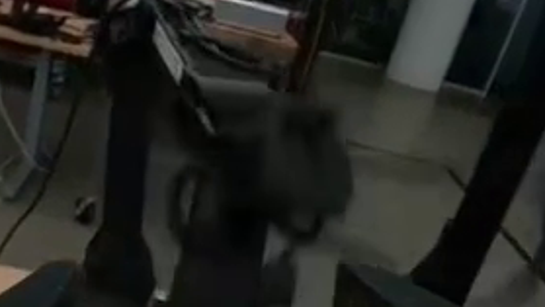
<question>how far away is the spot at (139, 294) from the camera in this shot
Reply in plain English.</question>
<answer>2.2 feet or so.</answer>
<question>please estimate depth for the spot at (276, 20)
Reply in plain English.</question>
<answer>Estimated at 8.8 feet.</answer>
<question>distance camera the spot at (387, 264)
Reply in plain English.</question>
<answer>Looks like 10.9 feet.</answer>
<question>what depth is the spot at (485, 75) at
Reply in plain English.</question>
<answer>Roughly 20.9 feet.</answer>
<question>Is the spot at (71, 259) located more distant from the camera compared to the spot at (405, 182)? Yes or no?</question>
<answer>no</answer>
